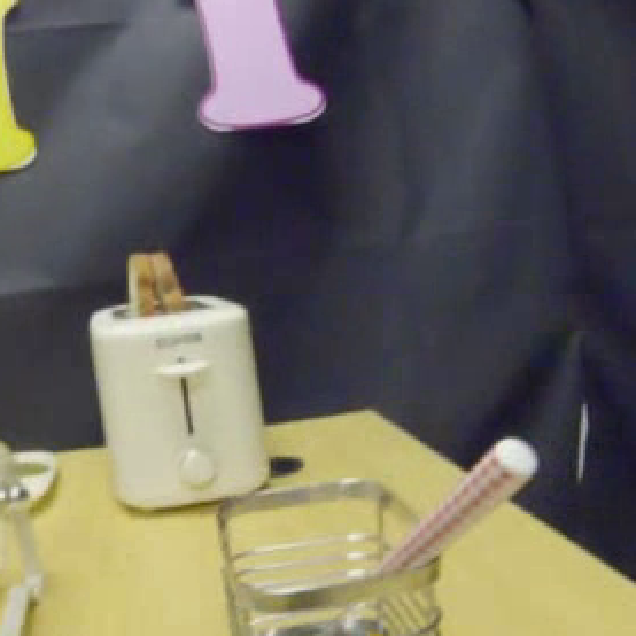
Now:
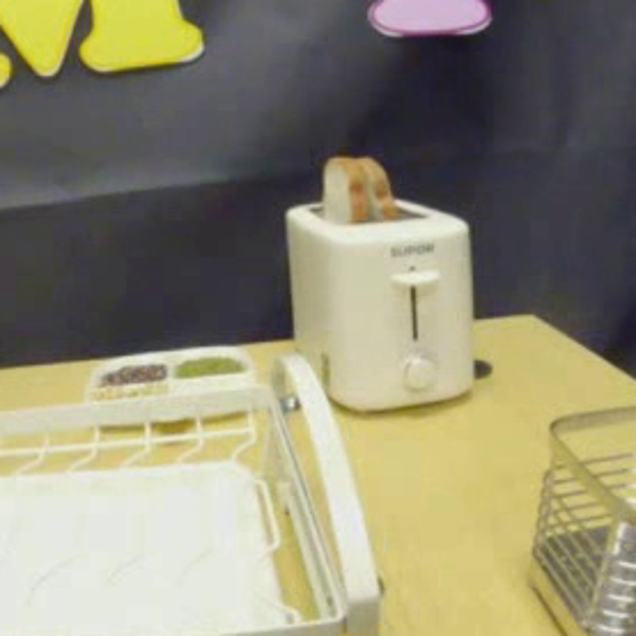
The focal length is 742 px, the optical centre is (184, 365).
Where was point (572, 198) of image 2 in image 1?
[424, 287]
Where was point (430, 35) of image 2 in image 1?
[262, 128]
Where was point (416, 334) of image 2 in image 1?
[192, 427]
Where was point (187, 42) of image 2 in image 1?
[19, 148]
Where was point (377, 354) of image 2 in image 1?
[155, 450]
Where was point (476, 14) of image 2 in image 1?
[310, 102]
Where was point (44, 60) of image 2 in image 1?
out of view
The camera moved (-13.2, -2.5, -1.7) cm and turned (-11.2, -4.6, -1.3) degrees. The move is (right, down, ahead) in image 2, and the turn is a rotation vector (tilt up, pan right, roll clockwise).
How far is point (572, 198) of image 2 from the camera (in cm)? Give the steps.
In image 1: (424, 287)
Lens distortion: too large to triangulate
Depth by eye: about 85.8 cm
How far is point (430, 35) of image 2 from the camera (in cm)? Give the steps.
In image 1: (262, 128)
Lens distortion: too large to triangulate
Depth by eye: about 80.6 cm
